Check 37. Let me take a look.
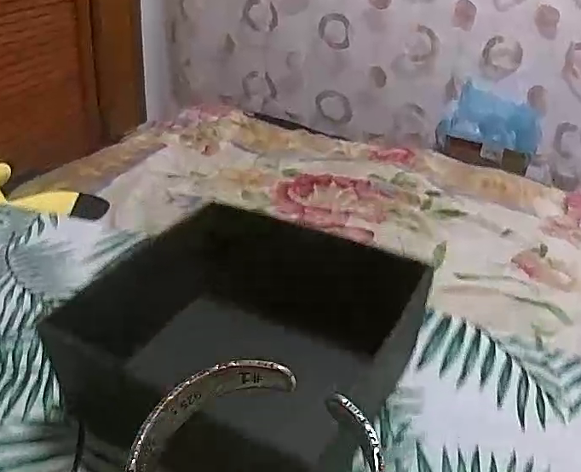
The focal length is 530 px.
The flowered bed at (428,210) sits 1111 mm from the camera.
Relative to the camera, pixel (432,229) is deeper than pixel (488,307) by 236 mm.
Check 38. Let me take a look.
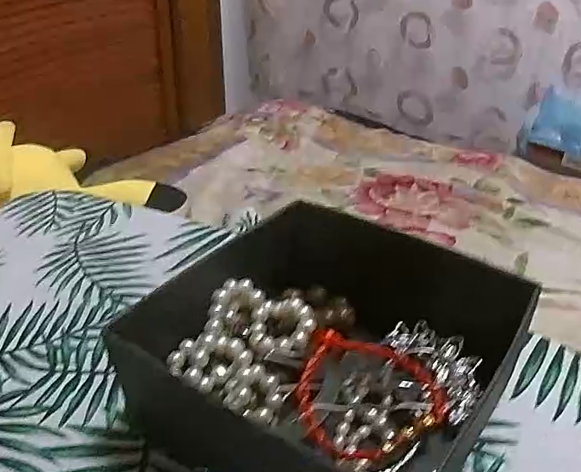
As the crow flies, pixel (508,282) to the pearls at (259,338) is 110 mm.
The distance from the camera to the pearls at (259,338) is 219 mm.
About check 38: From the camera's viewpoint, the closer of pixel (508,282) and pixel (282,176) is pixel (508,282).
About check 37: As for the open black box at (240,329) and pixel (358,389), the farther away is the open black box at (240,329).
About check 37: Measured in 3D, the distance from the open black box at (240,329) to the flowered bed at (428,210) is 898 mm.
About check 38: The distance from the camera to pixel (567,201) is 1115 mm.
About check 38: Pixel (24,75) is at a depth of 970 mm.
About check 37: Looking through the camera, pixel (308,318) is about 279 mm away.
